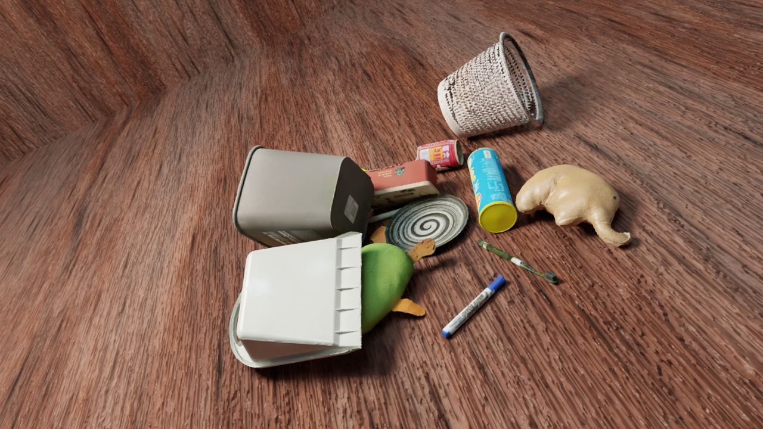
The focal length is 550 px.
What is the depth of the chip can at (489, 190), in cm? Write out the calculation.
Opposite edges: (484, 147), (501, 232)
True size across the view ≈ 17.5 cm
Size in the image = sqrt((501 - 484)^2 + (232 - 147)^2) = 87 px
Depth = focal length * true size / size in the image = 550 * 17.5 / 87 = 110.6 cm
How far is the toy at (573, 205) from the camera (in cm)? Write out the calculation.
Opposite edges: (517, 194), (631, 235)
True size across the view ≈ 21.6 cm
Size in the image = sqrt((631 - 517)^2 + (235 - 194)^2) = 121 px
Depth = focal length * true size / size in the image = 550 * 21.6 / 121 = 98.2 cm
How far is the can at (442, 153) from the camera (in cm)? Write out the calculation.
Opposite edges: (415, 159), (462, 150)
True size across the view ≈ 11.0 cm
Size in the image = sqrt((462 - 415)^2 + (159 - 150)^2) = 48 px
Depth = focal length * true size / size in the image = 550 * 11.0 / 48 = 126.0 cm
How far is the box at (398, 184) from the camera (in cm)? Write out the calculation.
Opposite edges: (373, 193), (437, 178)
True size across the view ≈ 14.5 cm
Size in the image = sqrt((437 - 373)^2 + (193 - 178)^2) = 66 px
Depth = focal length * true size / size in the image = 550 * 14.5 / 66 = 120.8 cm
